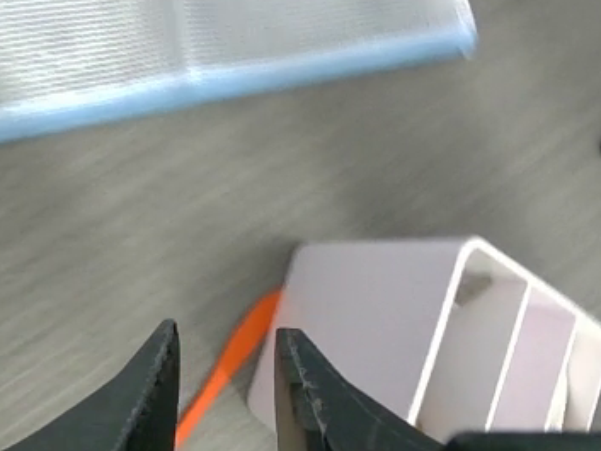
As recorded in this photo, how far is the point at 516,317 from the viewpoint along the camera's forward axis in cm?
25.1

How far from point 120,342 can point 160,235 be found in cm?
5.3

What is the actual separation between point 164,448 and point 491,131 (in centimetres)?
32.2

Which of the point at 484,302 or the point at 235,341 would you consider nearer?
the point at 484,302

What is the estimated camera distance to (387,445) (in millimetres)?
78

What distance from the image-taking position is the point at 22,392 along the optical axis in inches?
11.22

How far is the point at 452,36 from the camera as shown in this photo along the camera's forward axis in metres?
0.370

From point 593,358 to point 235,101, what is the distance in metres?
0.209

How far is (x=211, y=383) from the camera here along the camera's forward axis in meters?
0.318

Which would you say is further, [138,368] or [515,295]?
[515,295]

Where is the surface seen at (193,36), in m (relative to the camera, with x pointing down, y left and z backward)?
(-0.088, 0.051, -0.313)

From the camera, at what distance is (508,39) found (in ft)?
1.286

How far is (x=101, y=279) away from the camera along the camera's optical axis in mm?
300

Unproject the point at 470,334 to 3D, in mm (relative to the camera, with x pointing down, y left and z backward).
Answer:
(43, -67, -268)

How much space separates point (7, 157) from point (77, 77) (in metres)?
0.047

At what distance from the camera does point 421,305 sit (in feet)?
0.727

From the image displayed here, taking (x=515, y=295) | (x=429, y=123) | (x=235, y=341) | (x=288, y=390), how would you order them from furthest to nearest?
1. (x=429, y=123)
2. (x=235, y=341)
3. (x=515, y=295)
4. (x=288, y=390)

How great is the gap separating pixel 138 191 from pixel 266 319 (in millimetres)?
88

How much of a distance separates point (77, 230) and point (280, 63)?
0.127 metres

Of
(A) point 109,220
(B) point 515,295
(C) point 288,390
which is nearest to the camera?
(C) point 288,390

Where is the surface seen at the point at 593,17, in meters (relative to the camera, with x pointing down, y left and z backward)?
(-0.124, -0.174, -0.417)

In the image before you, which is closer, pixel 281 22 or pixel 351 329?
pixel 351 329

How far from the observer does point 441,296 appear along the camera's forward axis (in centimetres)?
21.3
